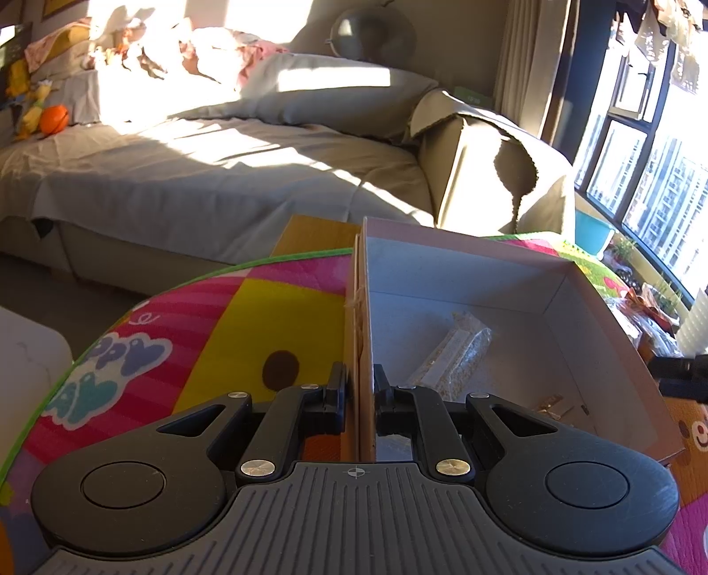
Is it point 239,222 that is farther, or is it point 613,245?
point 613,245

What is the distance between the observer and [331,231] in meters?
0.363

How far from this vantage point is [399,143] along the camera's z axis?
106.5cm

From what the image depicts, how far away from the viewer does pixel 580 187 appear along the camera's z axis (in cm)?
275.1

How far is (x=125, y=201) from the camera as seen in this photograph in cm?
64.1

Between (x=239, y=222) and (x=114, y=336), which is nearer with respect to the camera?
(x=114, y=336)

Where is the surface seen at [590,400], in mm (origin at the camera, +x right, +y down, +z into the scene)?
(177, 81, 192)

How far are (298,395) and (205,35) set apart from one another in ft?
4.628

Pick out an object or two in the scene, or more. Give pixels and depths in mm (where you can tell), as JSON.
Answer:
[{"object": "open pink cardboard box", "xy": [443, 283], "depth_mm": 250}, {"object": "white block", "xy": [27, 354]}, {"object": "covered sofa", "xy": [221, 177], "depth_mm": 641}, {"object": "clear-wrapped grain bar", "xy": [460, 350]}]

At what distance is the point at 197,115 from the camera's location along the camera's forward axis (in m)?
1.056

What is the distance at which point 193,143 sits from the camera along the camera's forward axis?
76.7cm

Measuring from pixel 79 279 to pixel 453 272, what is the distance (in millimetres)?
1189

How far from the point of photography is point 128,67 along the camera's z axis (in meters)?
0.919

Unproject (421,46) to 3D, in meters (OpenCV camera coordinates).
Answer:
(0.261, -0.959, 1.012)

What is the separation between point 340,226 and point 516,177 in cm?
41.1

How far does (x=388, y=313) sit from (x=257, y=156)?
64.6cm

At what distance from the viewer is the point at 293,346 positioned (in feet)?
0.702

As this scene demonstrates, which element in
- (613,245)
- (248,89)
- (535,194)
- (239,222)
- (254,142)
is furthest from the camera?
(613,245)
